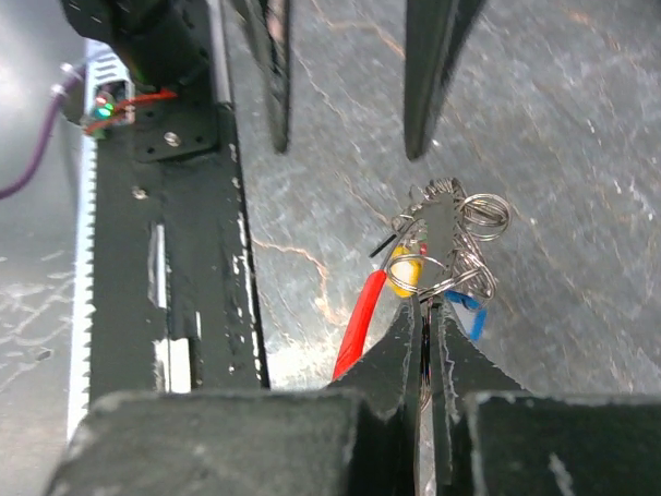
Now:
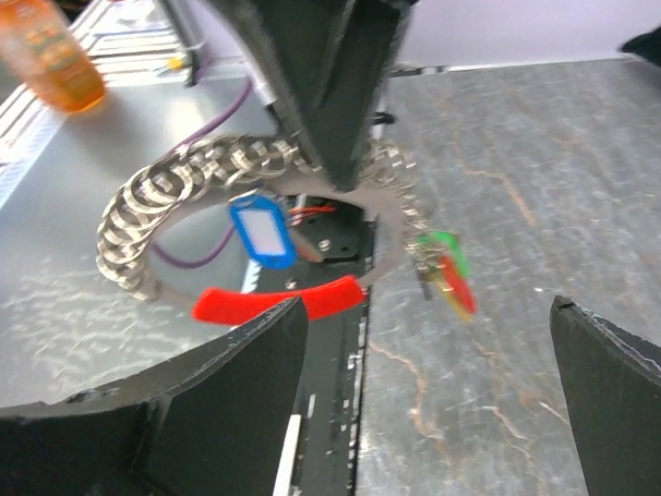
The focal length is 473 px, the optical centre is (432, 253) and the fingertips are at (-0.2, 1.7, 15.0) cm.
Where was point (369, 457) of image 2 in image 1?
[279, 361]
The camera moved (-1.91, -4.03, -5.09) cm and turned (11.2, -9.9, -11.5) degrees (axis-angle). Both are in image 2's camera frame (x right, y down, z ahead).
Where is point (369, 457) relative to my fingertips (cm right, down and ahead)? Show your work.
Match in image 1: (279, 361)
Lens distortion: small
Corrected for the turn = (279, 361) rotated by (-11.2, 9.9, 11.5) degrees = (331, 430)
Parallax in x = 331 - 369 = -38 px
Pixels from centre = 331 - 432 = -101 px
Depth = (focal length * move right - pixels from centre * move ahead) / parallax = (473 * (-1.91) - (-101) * (-5.09)) / (-38) = (-903.43 - 514.09) / (-38) = -1417.52 / (-38) = 37.3 cm
Right of the camera = (x - centre x) * depth / focal length = (369 - 432) * 37.3 / 473 = -5.0 cm
Down from the camera = (y - centre y) * depth / focal length = (457 - 253) * 37.3 / 473 = 16.1 cm
From the fingertips = (right, down, depth) - fingertips = (-5.0, 16.1, 37.3) - (-0.2, 1.7, 15.0) = (-4.8, 14.4, 22.3) cm
Is that point where the fingertips would close? no
